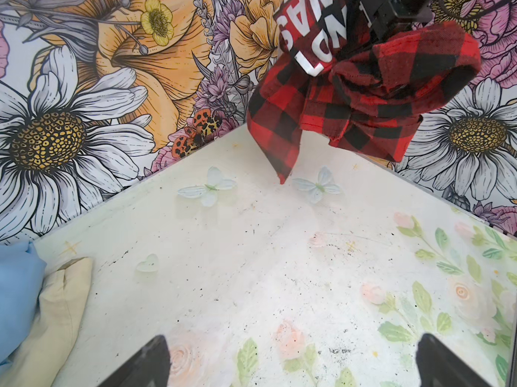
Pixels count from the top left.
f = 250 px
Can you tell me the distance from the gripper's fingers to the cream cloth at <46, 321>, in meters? roughly 0.403 meters
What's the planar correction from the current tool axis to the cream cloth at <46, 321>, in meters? left 0.317 meters; down 0.180 meters
